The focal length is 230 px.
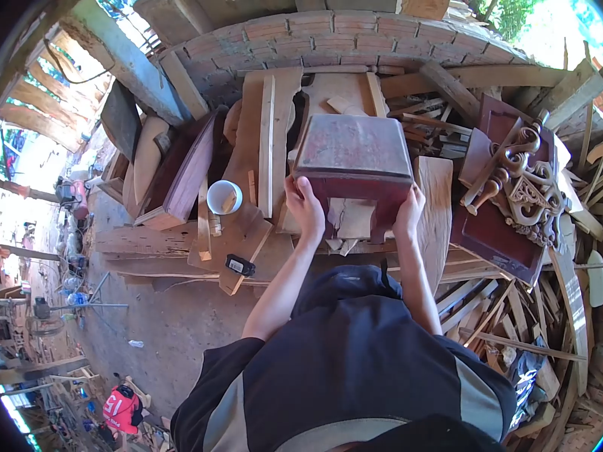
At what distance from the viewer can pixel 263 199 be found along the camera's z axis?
77.2 centimetres

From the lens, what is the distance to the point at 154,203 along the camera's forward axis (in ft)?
2.986

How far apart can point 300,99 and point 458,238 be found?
32.94 inches

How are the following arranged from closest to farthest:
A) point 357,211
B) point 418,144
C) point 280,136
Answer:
point 357,211, point 280,136, point 418,144

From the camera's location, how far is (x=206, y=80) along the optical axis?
973 millimetres

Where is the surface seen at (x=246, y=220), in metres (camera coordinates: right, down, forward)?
(-0.189, -0.018, 0.787)

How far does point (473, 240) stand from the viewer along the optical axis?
621mm

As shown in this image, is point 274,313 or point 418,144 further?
point 418,144

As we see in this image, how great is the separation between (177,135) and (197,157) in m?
0.440

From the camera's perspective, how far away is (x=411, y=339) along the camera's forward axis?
28.9 centimetres

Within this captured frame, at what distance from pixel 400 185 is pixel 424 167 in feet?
1.148

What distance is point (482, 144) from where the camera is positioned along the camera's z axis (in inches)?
23.73

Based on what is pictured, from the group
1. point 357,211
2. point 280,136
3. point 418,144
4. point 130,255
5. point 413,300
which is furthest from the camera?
point 130,255

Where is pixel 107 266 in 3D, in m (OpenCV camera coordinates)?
(-1.345, 0.264, 1.153)

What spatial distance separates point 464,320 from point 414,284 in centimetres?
145.5

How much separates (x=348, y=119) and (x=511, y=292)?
1631mm

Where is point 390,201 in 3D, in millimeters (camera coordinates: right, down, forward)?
(183, -52, 449)

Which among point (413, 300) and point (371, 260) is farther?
point (371, 260)

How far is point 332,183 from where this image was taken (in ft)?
1.443

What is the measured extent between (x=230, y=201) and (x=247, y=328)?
1.506 feet

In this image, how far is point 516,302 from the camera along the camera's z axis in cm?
105.2

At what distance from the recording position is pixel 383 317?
363 millimetres

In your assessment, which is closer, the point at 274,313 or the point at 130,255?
the point at 274,313
